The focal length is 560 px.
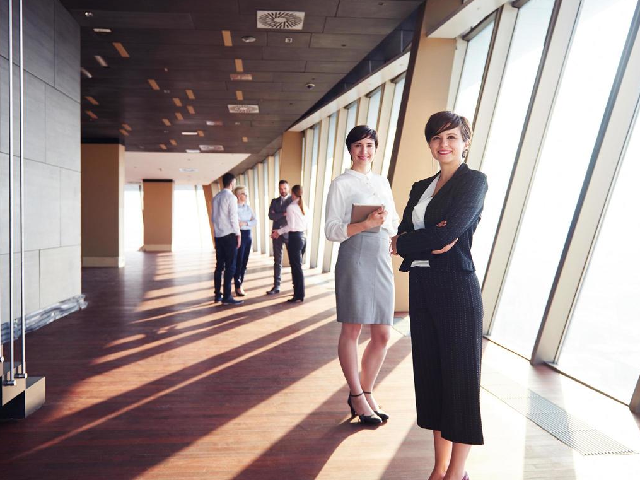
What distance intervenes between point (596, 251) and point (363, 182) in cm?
215

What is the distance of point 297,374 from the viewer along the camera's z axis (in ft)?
13.5

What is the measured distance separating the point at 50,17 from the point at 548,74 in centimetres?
496

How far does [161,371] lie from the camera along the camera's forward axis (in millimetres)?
4147

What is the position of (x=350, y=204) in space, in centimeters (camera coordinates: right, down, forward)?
(16, -19, 294)

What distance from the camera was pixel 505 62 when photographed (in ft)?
18.8

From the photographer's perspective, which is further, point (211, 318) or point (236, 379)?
point (211, 318)

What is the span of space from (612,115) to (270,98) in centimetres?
773

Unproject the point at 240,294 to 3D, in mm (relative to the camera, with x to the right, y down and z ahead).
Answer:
(-1153, 796, 8235)

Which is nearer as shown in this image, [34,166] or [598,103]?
[598,103]

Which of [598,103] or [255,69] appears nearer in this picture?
[598,103]

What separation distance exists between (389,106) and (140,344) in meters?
6.04

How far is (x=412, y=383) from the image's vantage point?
399 centimetres

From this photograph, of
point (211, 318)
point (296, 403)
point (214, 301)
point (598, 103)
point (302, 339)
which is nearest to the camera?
point (296, 403)

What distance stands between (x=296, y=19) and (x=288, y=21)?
4.1 inches

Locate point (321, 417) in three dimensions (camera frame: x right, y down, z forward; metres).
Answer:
(0.01, 1.01, 3.23)

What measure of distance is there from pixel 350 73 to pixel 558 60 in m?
5.56

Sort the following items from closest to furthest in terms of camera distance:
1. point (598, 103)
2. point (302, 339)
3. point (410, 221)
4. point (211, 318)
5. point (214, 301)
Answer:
point (410, 221), point (598, 103), point (302, 339), point (211, 318), point (214, 301)

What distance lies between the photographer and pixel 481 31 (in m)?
6.17

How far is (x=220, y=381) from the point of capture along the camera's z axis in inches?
154

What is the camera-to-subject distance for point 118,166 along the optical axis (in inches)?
600

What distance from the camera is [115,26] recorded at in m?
6.72

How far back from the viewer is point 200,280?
10495 millimetres
